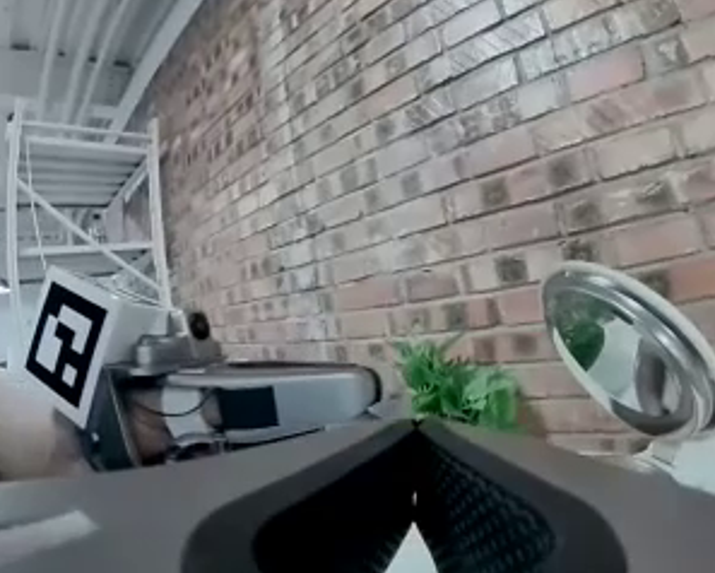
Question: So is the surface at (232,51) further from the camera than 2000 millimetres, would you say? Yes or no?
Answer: No

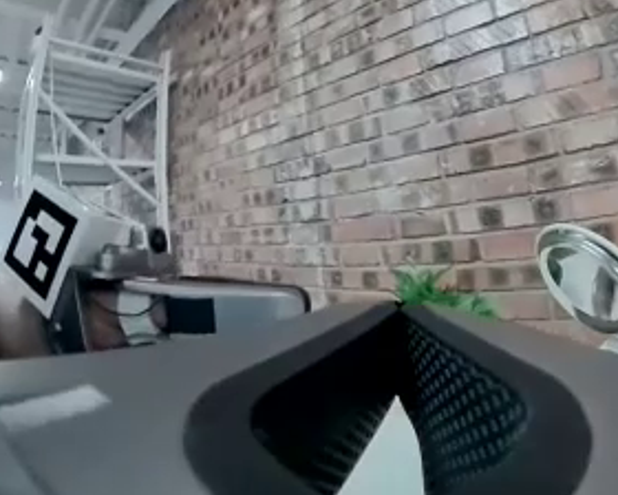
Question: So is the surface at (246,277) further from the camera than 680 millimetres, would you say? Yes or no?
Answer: Yes

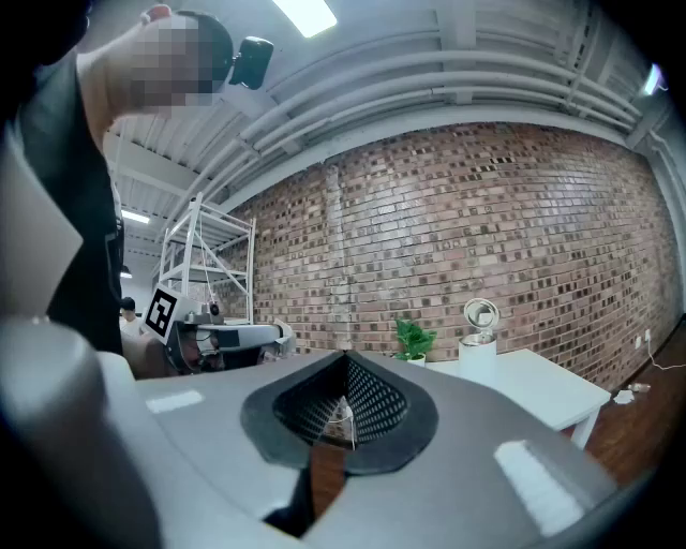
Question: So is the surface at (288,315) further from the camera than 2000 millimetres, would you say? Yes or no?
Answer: No

